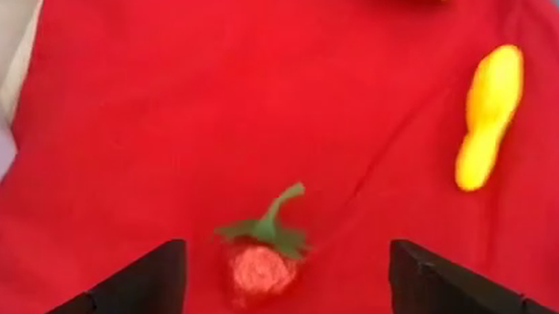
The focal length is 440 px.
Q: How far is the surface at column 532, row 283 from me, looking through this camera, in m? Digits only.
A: 0.172
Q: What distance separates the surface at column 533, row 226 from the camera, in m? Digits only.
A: 0.179
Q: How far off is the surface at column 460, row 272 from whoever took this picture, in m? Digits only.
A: 0.088
